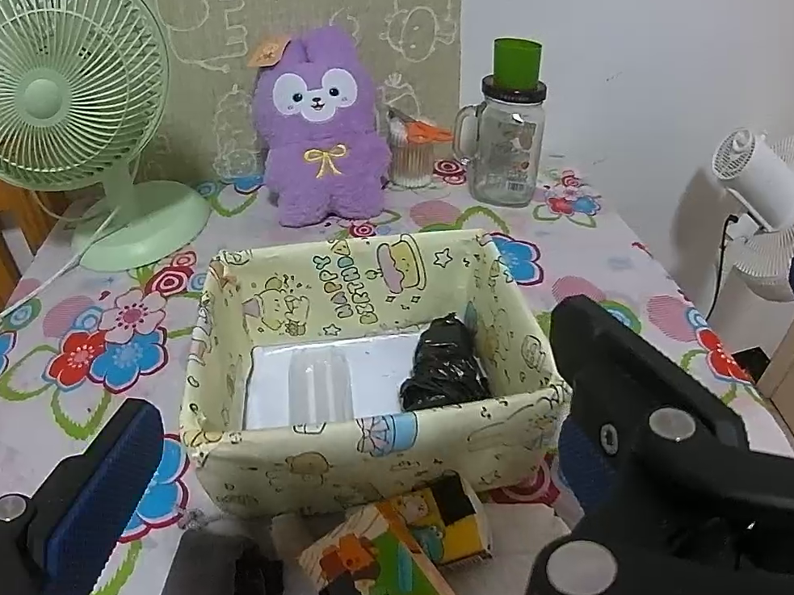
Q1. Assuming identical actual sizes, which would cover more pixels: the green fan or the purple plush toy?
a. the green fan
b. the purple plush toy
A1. a.

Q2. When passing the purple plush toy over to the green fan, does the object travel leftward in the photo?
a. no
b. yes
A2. b.

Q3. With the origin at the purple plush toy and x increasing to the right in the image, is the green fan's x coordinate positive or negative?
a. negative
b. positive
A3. a.

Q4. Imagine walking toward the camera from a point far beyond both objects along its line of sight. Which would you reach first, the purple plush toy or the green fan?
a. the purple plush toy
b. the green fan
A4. a.

